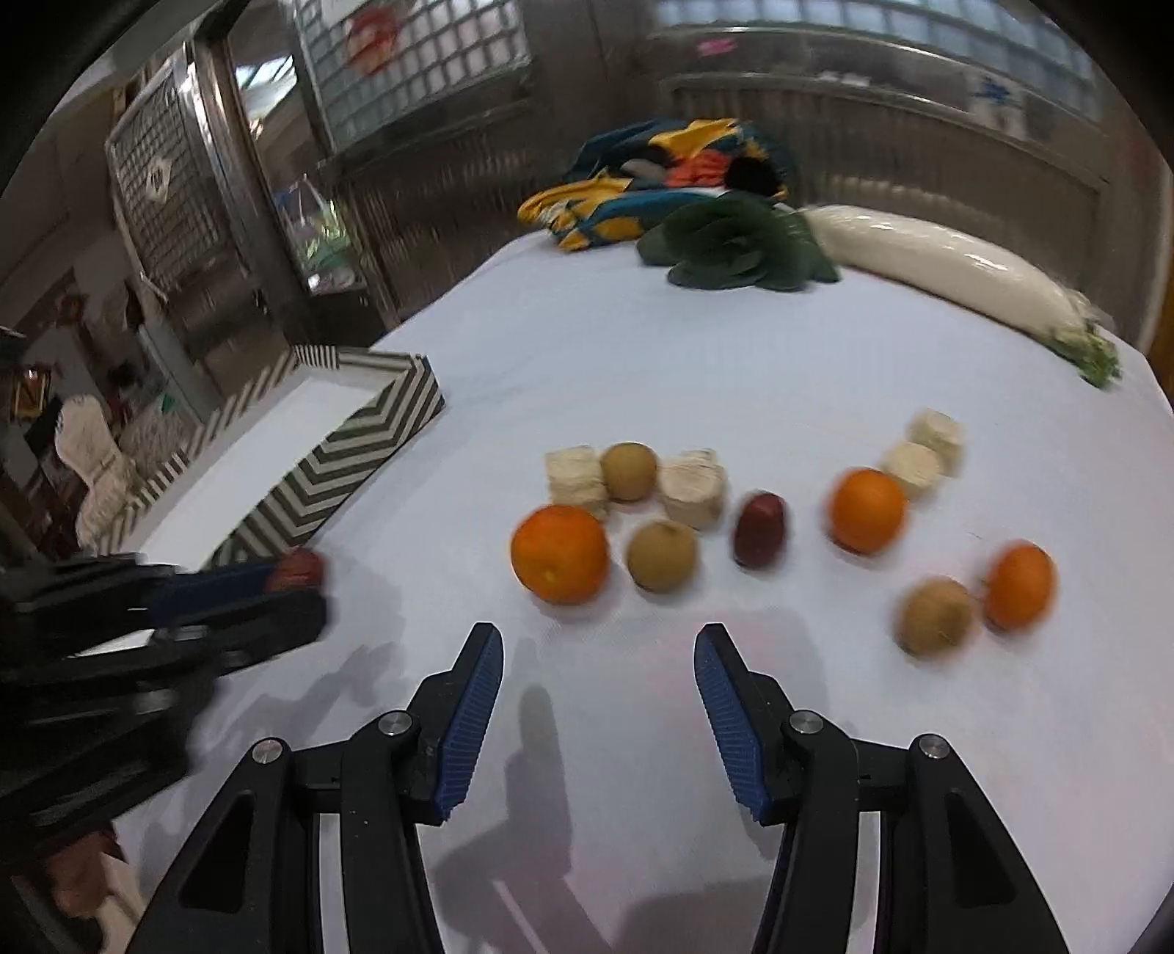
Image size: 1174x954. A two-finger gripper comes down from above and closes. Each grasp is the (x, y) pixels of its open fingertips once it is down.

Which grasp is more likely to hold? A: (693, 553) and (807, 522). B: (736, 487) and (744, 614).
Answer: A

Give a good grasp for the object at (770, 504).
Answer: [[702, 534], [812, 556]]

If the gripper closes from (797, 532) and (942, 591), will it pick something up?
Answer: No

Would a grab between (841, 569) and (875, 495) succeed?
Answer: Yes

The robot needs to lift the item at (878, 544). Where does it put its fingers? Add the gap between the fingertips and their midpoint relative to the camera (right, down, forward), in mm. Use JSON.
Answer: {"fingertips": [[839, 473], [887, 594]], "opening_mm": 59, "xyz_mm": [103, 2, 149]}

